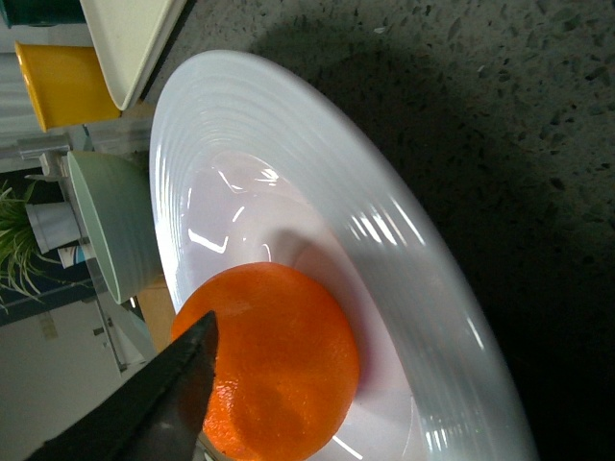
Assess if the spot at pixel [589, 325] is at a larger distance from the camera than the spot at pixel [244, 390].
no
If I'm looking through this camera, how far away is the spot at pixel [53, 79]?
roughly 32 cm
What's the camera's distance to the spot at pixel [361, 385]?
roughly 15 cm
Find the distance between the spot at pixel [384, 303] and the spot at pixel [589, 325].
roughly 4 cm
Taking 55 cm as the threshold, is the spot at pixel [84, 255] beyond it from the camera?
yes
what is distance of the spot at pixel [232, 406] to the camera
roughly 12 cm
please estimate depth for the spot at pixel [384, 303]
roughly 8 cm
